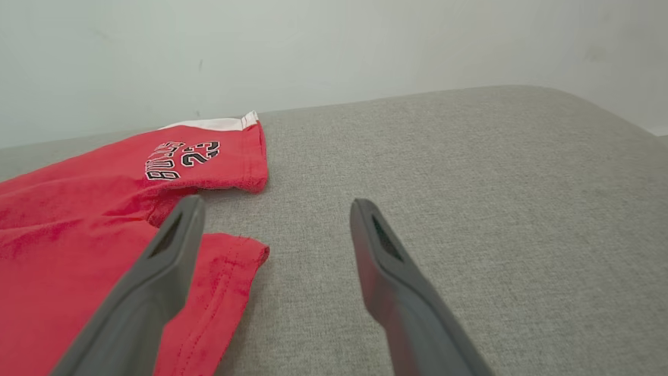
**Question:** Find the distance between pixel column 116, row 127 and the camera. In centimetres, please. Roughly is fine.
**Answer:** Close to 62 centimeters.

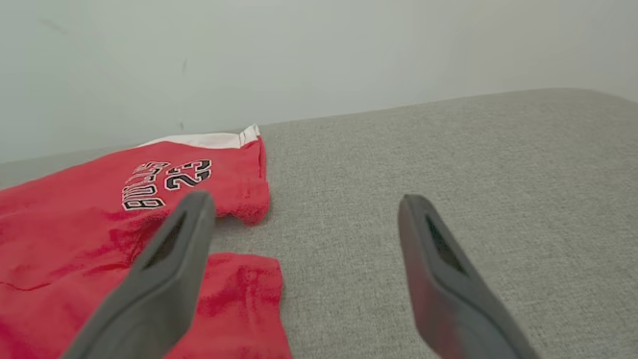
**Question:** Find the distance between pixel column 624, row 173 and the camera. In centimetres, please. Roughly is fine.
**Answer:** Close to 32 centimeters.

